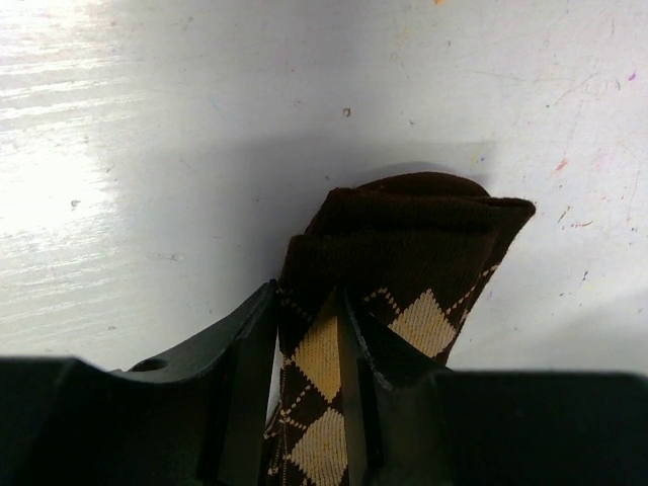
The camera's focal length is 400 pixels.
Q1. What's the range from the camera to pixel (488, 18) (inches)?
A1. It's about 5.1 in away.

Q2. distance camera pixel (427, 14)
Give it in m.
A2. 0.122 m or so.

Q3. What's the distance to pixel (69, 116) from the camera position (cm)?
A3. Depth: 10.6 cm.

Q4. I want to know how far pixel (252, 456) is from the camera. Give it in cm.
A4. Maybe 9.8 cm.

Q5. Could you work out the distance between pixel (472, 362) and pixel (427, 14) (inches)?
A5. Around 7.0 in, point to point.

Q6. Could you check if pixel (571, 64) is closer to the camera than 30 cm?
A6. Yes

